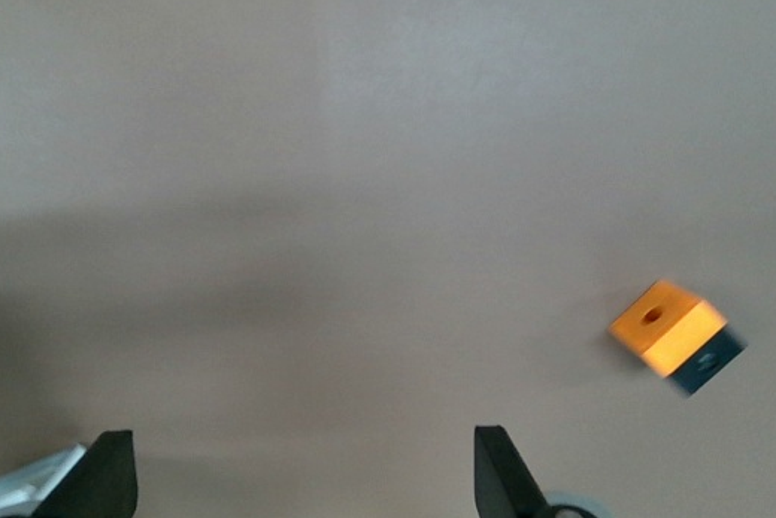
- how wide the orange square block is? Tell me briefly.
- The orange square block measures 0.078 m across.
